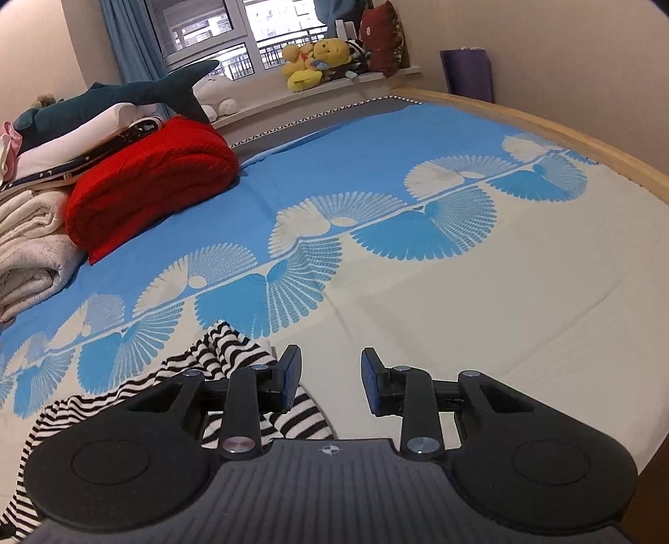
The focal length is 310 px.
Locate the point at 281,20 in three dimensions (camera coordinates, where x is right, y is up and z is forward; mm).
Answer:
(-337, 1779, 1585)

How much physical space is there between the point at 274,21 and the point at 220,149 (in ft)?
5.226

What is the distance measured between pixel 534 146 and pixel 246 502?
2.866 ft

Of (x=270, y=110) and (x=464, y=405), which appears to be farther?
(x=270, y=110)

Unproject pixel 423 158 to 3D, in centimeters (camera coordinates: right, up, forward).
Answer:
(22.4, 29.1, 69.2)

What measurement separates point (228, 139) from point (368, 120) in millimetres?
610

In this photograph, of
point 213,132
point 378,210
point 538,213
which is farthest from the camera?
point 213,132

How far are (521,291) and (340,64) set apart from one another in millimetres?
1386

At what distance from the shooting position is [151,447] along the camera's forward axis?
0.163 feet

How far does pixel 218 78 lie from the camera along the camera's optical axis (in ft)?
3.717

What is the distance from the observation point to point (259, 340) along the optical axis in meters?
0.399

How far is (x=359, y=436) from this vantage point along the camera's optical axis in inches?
10.71

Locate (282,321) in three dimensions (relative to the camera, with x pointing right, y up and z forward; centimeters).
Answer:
(-6.5, -5.6, 41.5)

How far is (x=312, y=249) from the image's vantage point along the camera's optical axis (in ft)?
1.716

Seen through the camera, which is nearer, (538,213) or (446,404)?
(446,404)

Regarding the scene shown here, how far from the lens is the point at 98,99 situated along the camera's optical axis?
0.696 m

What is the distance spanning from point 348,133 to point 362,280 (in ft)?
2.392

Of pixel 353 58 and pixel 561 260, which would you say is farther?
pixel 353 58

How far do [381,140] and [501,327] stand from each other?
2.316 ft

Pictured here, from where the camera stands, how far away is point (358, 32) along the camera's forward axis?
4.647ft

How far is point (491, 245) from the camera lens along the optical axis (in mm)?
419

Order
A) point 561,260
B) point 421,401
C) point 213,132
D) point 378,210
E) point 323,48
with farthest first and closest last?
1. point 323,48
2. point 213,132
3. point 378,210
4. point 561,260
5. point 421,401

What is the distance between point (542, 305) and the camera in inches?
12.52
